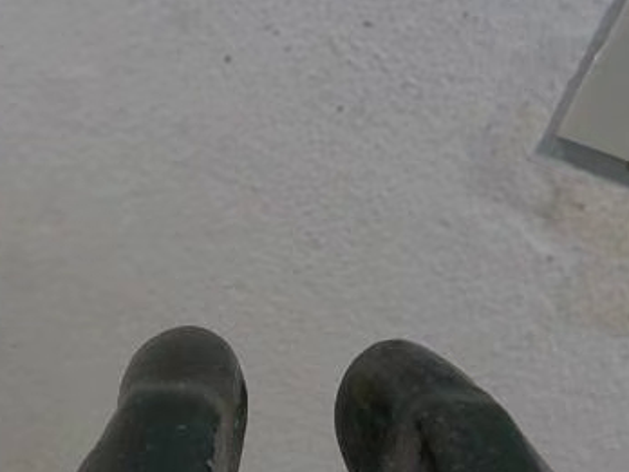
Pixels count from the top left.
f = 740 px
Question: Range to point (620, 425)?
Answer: 0.261 m

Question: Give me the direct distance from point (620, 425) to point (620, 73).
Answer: 0.118 m

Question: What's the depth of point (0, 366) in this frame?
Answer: 0.320 m

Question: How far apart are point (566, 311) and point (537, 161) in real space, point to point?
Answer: 0.052 m

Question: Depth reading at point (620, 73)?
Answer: 0.237 m

